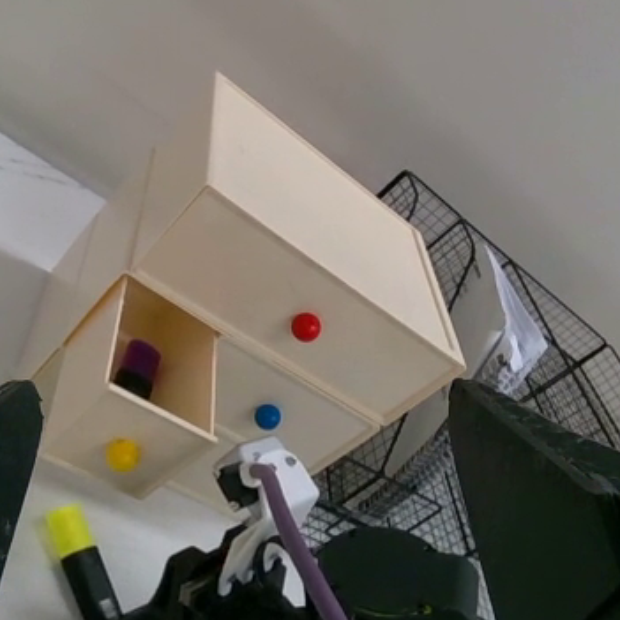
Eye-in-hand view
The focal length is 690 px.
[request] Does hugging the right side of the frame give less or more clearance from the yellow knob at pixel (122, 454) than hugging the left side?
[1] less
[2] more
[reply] 2
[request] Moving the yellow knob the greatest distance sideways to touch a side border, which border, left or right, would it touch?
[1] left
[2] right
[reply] 2
